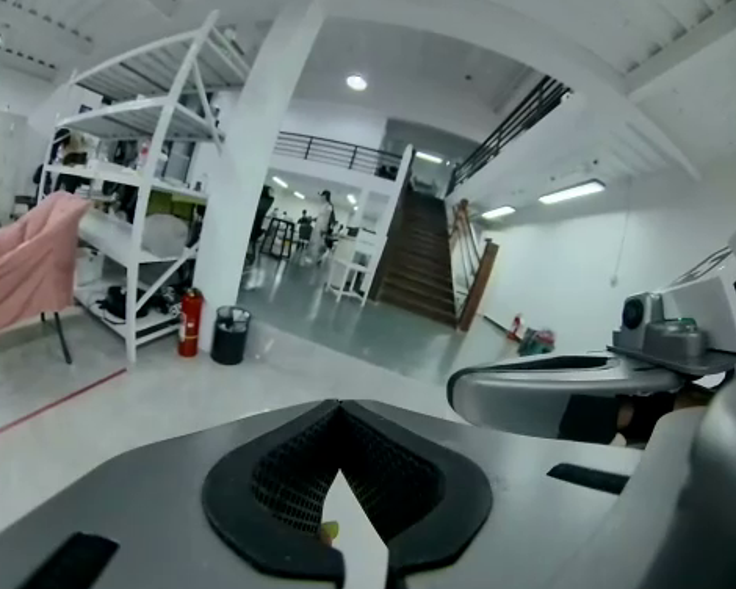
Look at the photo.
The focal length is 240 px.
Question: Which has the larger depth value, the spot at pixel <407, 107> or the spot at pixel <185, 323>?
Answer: The spot at pixel <407, 107>.

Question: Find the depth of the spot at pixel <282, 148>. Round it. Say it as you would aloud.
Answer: Twenty feet.

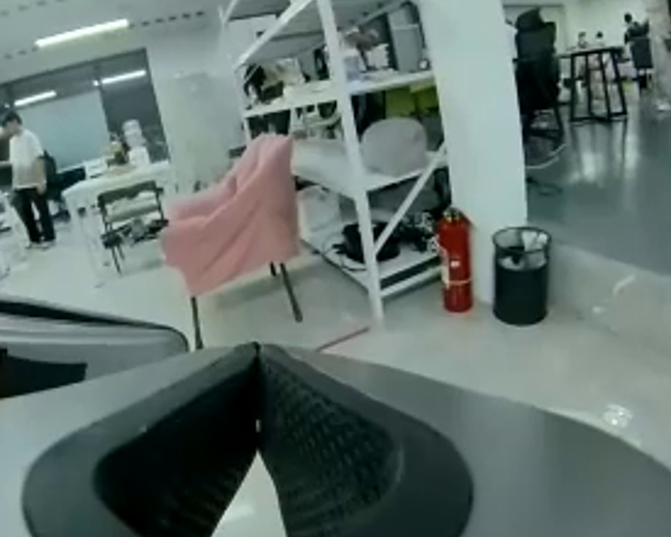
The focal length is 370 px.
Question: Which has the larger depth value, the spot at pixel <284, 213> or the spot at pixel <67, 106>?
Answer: The spot at pixel <67, 106>.

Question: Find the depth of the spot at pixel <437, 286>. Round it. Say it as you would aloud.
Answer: Six feet.

